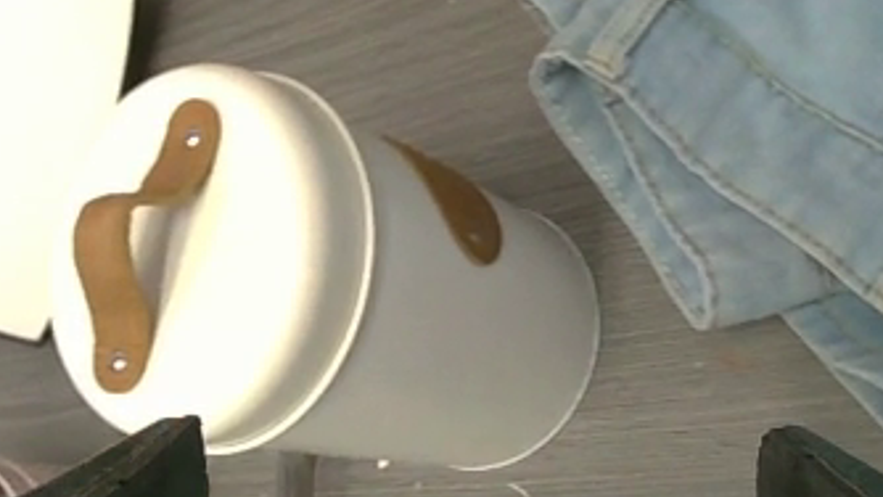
After mirroring the image top-to-bottom, is the round white lid on the left or right side?
Left.
If the camera were rotated 180 degrees about its viewing axis, would the round white lid appear to the right of the gripper?
Yes.
